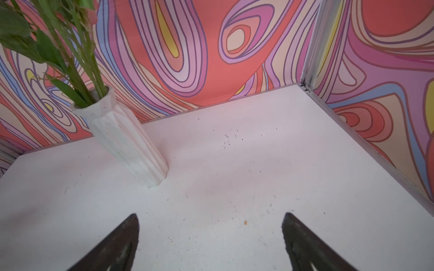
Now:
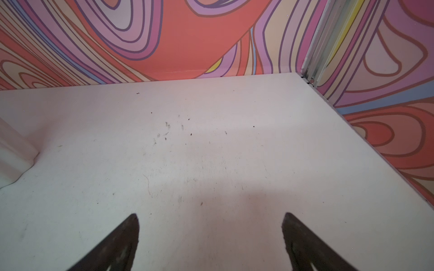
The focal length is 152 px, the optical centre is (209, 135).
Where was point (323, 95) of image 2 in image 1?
[318, 96]
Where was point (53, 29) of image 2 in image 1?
[141, 89]
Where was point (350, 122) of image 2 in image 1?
[337, 113]
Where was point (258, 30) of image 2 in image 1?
[267, 63]
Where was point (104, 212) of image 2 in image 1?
[216, 183]
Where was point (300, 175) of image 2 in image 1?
[307, 150]
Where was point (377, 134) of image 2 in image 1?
[352, 118]
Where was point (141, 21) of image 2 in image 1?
[194, 74]
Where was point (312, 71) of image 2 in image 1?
[309, 79]
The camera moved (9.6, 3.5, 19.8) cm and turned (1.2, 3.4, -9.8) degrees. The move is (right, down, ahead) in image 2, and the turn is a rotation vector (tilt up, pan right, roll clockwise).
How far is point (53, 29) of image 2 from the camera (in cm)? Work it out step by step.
In image 1: (141, 89)
Lens distortion: small, but non-square pixels can throw off triangulation
Depth by eye ≈ 33.2 cm
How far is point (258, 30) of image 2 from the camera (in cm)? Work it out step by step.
In image 1: (267, 63)
Lens distortion: small, but non-square pixels can throw off triangulation
Depth by eye ≈ 34.4 cm
